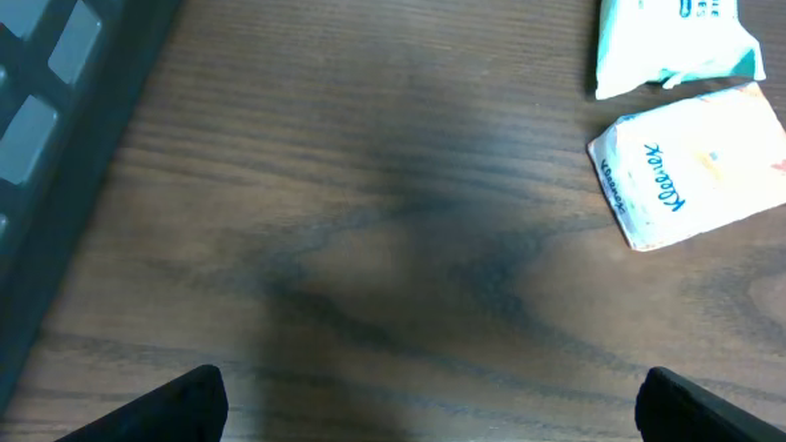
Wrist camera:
Horizontally, the green packet is offset from the gripper to the right.
In the end effector frame, the vertical misalignment between the approach axis and the green packet is 68 mm up.
The forward offset of the green packet from the gripper's fingertips along the approach axis is 135 mm.
